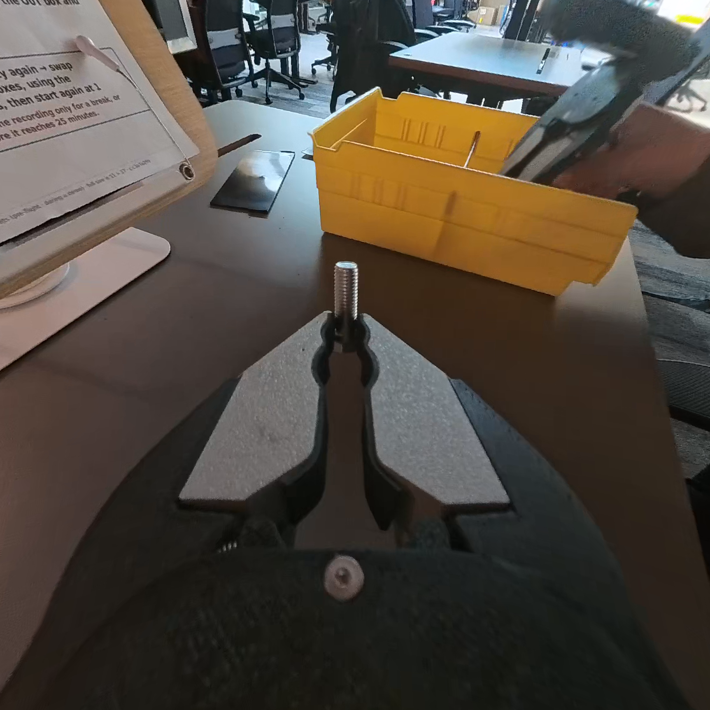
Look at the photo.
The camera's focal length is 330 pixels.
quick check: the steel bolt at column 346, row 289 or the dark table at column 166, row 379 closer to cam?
the steel bolt
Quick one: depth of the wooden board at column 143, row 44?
247 mm
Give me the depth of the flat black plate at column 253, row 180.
447 mm
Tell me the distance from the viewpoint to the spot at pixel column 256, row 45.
2931 mm
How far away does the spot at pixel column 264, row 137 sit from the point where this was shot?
561 mm
